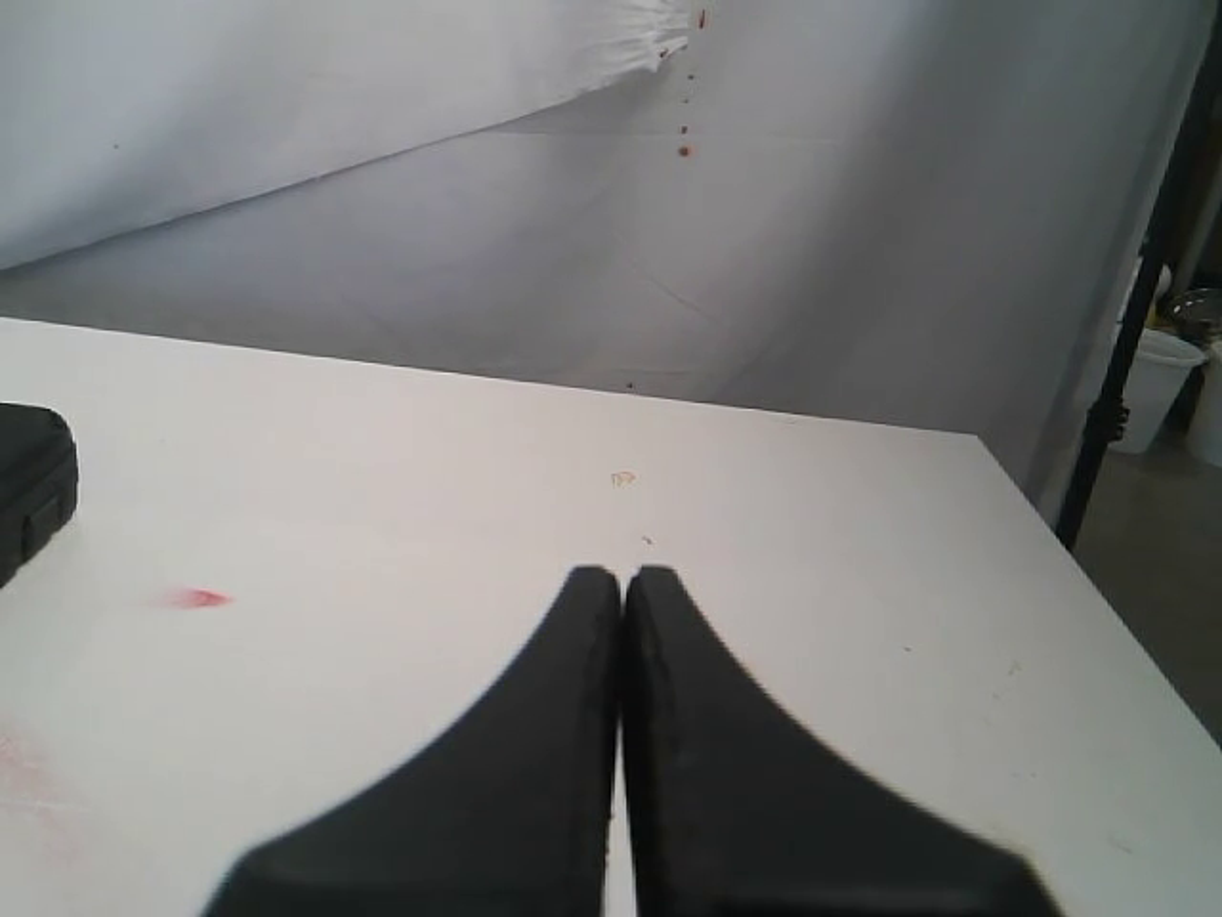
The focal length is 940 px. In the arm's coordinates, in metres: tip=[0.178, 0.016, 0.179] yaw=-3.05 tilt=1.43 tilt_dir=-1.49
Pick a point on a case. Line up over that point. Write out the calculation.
Case: pixel (31, 478)
Where the gripper would land: below the picture
Error right in the picture ≈ -0.246 m
Error up in the picture ≈ 0.286 m
Picture right, in the arm's axes = (cos(yaw), sin(yaw)) = (cos(-3.05), sin(-3.05)) = (-0.996, -0.091)
Picture up, in the arm's axes = (-sin(yaw), cos(yaw)) = (0.091, -0.996)
Move = error right · picture right + error up · picture up = -0.246 · (-0.996, -0.091) + 0.286 · (0.091, -0.996) = (0.271, -0.262) m
Goal = tip + move = (0.178, 0.016) + (0.271, -0.262) = (0.449, -0.246) m
Length of the move = √(0.271² + (-0.262)²) = 0.377 m
Lined up to begin with (within 0.02 m)? 0.377 ≥ 0.02, so no
